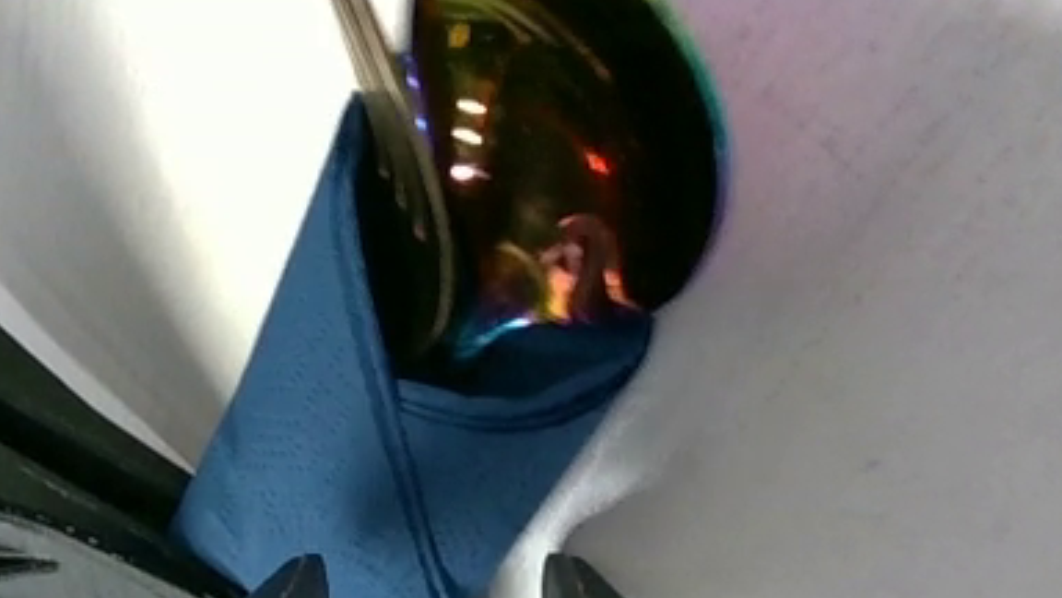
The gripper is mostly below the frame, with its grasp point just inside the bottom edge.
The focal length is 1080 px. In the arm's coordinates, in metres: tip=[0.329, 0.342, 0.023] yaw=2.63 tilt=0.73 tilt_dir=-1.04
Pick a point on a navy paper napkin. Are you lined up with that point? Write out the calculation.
Navy paper napkin: pixel (405, 480)
Going straight down, the gripper lands at: (457, 564)
Error right in the picture: about -0.007 m
Error up in the picture: about 0.012 m
Picture right, in the arm's axes = (cos(yaw), sin(yaw)) = (cos(2.63), sin(2.63)) = (-0.872, 0.490)
Picture up, in the arm's axes = (-sin(yaw), cos(yaw)) = (-0.490, -0.872)
Move = error right * picture right + error up * picture up = -0.007 * (-0.872, 0.490) + 0.012 * (-0.490, -0.872) = (0.000, -0.014) m
New position = tip + move = (0.329, 0.342) + (0.000, -0.014) = (0.329, 0.328) m
Length of the move = sqrt(0.000^2 + (-0.014)^2) = 0.014 m
Lined up (within 0.02 m)? 0.014 < 0.02, so yes
